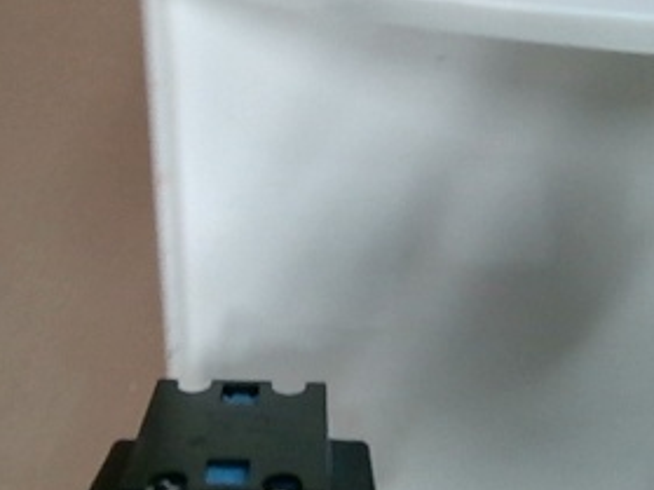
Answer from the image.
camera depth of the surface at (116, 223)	42.5 cm
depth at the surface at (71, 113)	40.2 cm
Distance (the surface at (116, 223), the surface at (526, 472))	25.7 cm
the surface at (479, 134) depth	18.7 cm
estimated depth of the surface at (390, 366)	21.5 cm
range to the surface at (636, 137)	18.3 cm
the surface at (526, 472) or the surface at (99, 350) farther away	the surface at (99, 350)
